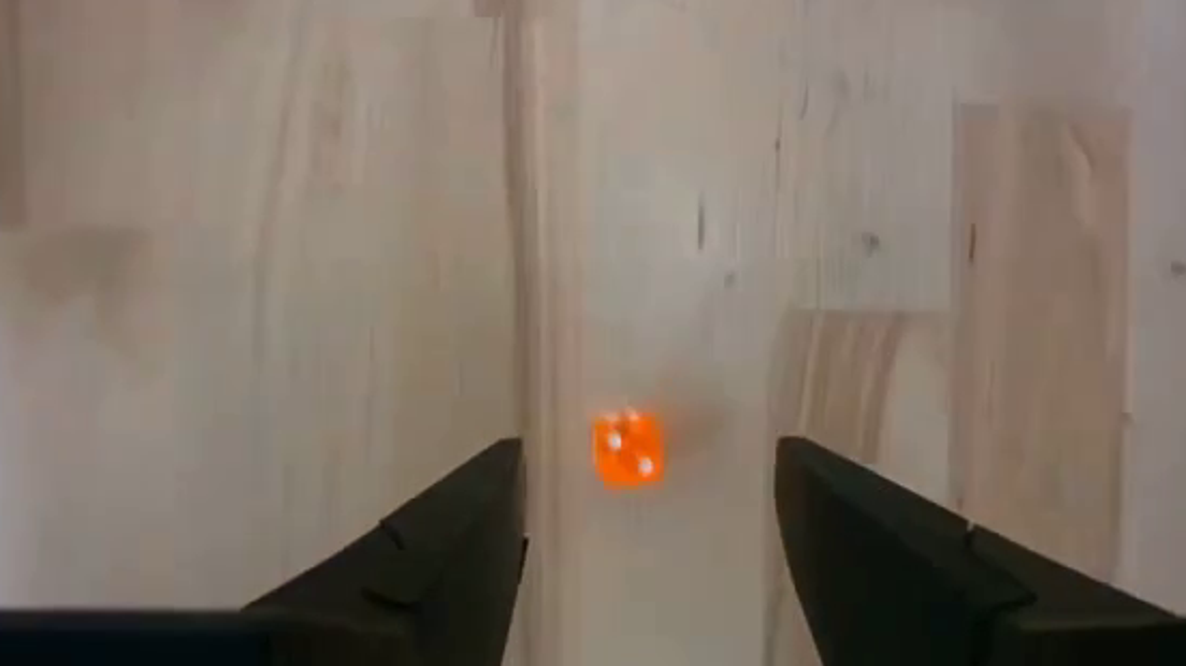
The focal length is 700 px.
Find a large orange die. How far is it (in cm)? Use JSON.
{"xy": [626, 432], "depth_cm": 15.4}
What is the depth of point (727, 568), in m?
0.16
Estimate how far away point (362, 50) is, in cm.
15.1
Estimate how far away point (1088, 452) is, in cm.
16.3
